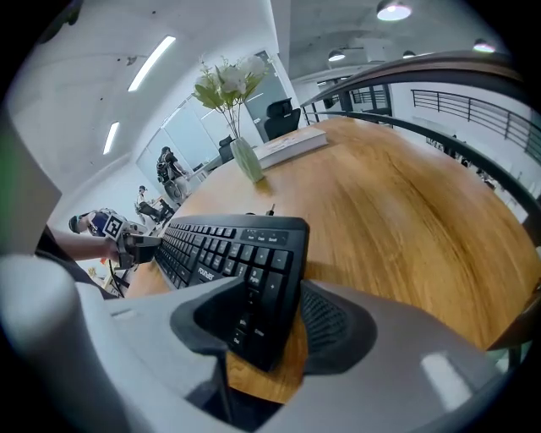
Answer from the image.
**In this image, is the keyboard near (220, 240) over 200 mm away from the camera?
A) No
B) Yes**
A)

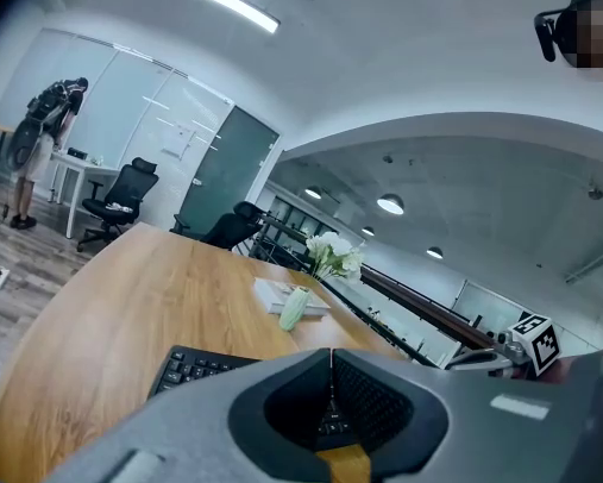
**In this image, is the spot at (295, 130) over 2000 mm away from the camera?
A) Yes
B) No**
A)

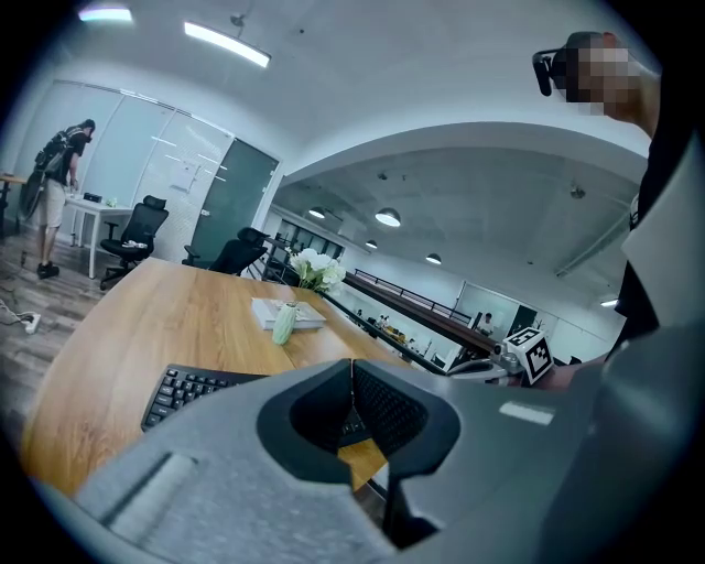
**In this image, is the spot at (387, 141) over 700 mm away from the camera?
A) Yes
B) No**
A)

